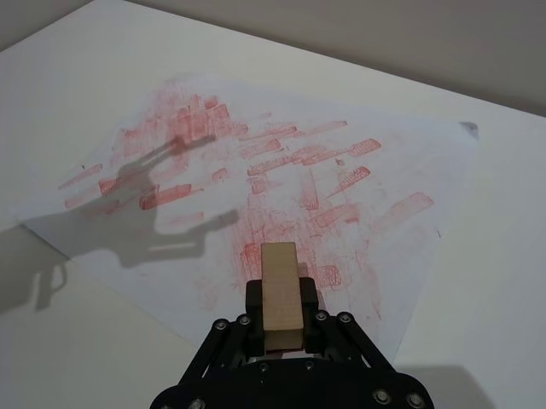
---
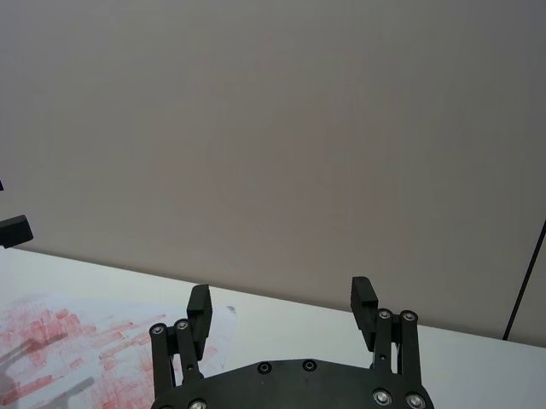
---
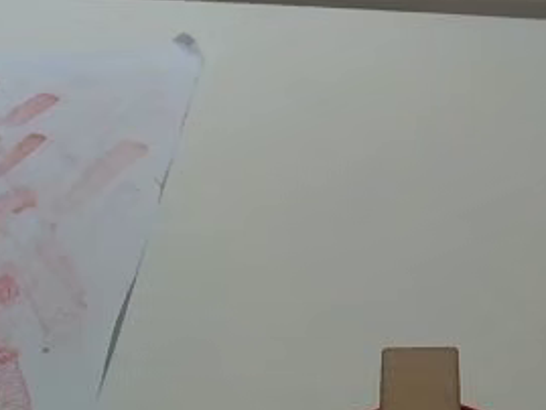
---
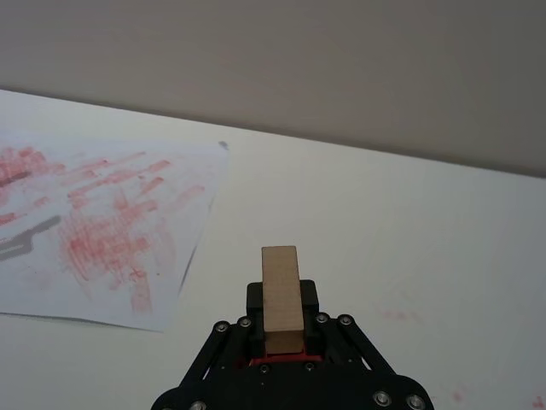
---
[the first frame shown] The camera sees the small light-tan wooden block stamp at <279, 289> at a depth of 0.156 m.
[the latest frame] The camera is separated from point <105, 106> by 0.432 m.
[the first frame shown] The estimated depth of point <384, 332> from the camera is 0.159 m.
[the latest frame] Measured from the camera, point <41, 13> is 0.359 m away.
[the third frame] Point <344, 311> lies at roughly 0.253 m from the camera.
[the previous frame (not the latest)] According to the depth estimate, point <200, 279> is 0.272 m from the camera.
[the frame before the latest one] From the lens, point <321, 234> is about 0.274 m away.
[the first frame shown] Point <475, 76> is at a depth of 0.235 m.
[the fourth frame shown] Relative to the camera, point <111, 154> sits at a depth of 0.336 m.
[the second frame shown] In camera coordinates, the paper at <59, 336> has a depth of 0.372 m.
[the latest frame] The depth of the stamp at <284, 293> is 0.154 m.
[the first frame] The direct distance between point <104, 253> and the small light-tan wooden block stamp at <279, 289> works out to 0.142 m.
